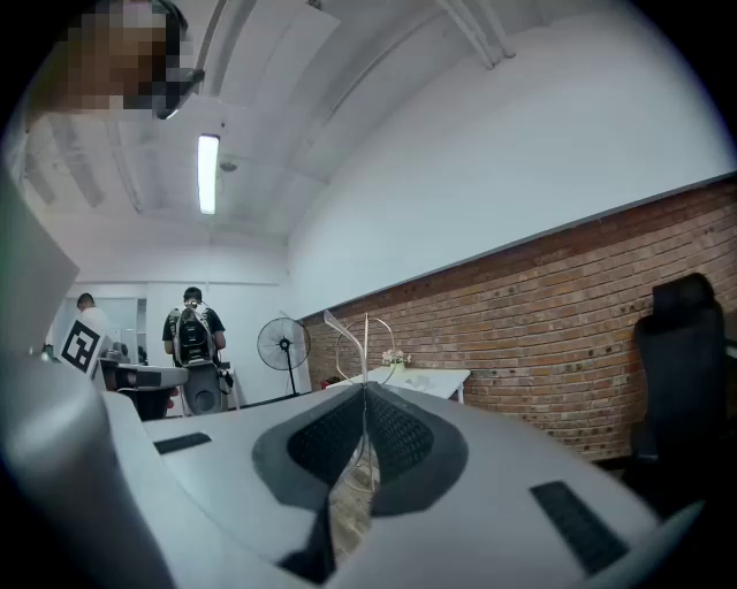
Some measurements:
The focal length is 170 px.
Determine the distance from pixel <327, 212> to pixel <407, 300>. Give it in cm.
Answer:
about 152.8 cm
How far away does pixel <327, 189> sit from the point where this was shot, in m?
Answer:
about 2.063 m
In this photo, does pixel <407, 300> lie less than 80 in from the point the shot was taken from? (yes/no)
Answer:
yes
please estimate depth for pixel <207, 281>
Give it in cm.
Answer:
about 215.4 cm
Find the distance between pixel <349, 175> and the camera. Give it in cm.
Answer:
about 170.3 cm
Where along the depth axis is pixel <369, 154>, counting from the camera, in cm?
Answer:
about 147.0 cm
